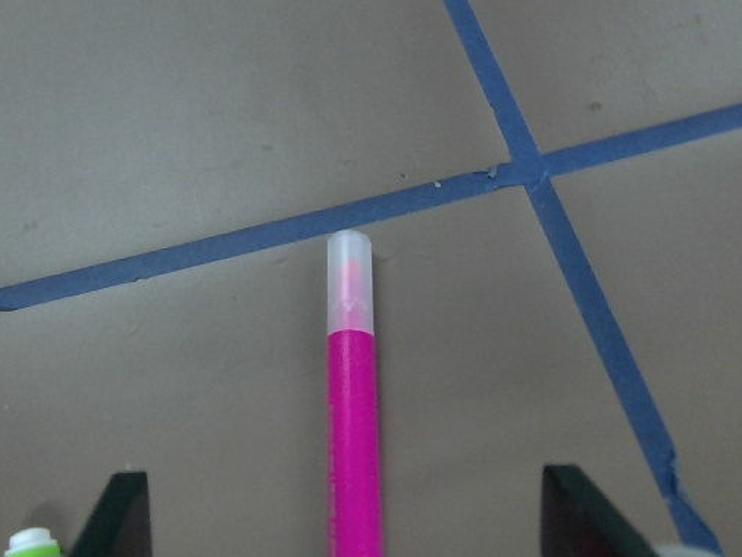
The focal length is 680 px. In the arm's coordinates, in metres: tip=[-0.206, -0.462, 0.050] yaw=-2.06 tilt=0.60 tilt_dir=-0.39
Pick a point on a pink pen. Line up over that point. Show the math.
Pink pen: at (351, 346)
Spot straight below the gripper: (343, 511)
Gap right in the picture ≈ 0.005 m
Gap up in the picture ≈ 0.049 m
Picture right, in the arm's axes = (cos(yaw), sin(yaw)) = (cos(-2.06), sin(-2.06)) = (-0.470, -0.883)
Picture up, in the arm's axes = (-sin(yaw), cos(yaw)) = (0.883, -0.470)
Move = gap right × picture right + gap up × picture up = 0.005 × (-0.470, -0.883) + 0.049 × (0.883, -0.470) = (0.041, -0.027) m
Goal = tip + move = (-0.206, -0.462) + (0.041, -0.027) = (-0.165, -0.489) m
Length of the move = √(0.041² + (-0.027)²) = 0.049 m
Lined up already (within 0.02 m)? 0.049 ≥ 0.02, so no
